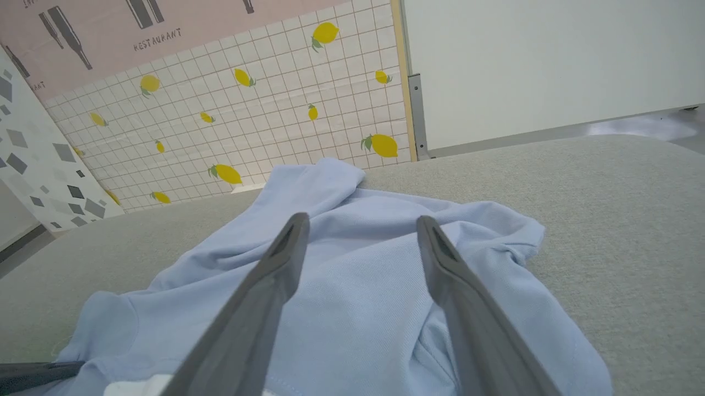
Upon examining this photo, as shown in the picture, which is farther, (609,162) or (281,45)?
(281,45)

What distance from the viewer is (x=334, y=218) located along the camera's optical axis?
255mm

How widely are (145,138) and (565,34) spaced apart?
146.6 centimetres

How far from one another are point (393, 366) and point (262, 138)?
0.89 m

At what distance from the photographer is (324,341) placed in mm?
167

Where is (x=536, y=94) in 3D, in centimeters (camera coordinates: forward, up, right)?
(94.3, 35.9, 64.6)

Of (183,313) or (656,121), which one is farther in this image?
(656,121)

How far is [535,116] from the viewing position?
3.230 feet

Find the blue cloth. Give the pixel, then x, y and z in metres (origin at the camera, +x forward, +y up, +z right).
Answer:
[358, 286], at (0.179, -0.060, 0.004)

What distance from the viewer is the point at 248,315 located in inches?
2.60

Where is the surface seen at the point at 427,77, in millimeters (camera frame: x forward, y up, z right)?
(942, 414, 261)

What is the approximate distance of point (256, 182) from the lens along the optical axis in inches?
39.83

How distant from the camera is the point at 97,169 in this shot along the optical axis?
41.52 inches

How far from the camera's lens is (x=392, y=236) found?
244 millimetres

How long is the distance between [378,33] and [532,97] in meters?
0.61

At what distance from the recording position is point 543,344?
145 mm

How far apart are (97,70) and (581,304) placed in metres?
1.26

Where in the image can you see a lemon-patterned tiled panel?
[247,109]

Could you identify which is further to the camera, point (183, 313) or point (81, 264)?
point (81, 264)
